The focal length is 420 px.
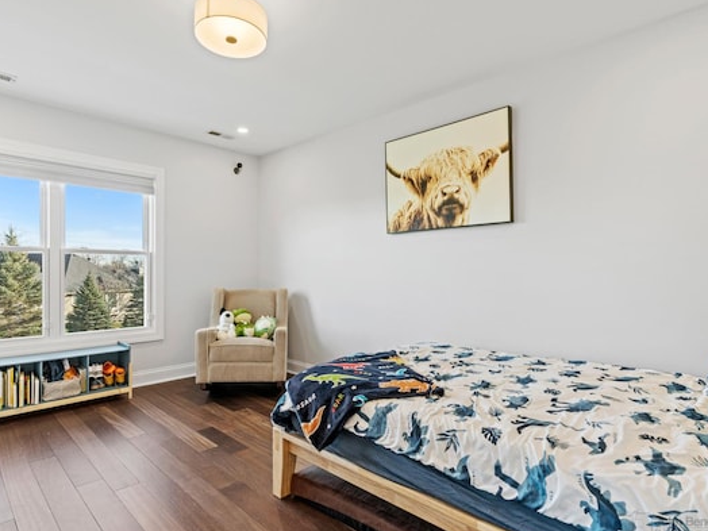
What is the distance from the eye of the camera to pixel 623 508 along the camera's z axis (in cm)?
115

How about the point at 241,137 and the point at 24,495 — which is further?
the point at 241,137

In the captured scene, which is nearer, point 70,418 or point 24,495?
point 24,495

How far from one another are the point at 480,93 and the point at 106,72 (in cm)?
266

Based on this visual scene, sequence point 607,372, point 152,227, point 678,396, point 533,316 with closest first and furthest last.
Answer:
1. point 678,396
2. point 607,372
3. point 533,316
4. point 152,227

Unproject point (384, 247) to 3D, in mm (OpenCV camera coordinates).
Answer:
(260, -154, 3686)

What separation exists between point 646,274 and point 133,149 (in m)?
4.20

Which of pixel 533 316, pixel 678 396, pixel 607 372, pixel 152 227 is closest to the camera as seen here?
pixel 678 396

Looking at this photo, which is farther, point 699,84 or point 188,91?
point 188,91

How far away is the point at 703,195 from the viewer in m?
2.29

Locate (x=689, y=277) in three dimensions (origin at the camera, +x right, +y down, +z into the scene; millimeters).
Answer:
(1777, 65, 2311)

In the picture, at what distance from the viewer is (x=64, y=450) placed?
2525 millimetres

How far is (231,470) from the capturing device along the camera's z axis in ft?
7.66

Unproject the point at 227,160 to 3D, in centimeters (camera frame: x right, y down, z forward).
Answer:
(-143, -119, 466)

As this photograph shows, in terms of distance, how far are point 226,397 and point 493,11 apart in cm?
344

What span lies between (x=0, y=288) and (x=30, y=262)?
0.29 m

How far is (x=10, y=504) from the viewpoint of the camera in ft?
6.35

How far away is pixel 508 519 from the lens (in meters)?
1.37

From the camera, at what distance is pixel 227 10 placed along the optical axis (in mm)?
1723

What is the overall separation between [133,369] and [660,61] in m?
4.60

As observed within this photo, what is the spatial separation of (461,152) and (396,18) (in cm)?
112

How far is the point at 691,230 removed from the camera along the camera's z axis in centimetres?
232

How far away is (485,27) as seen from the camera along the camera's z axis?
8.01 feet
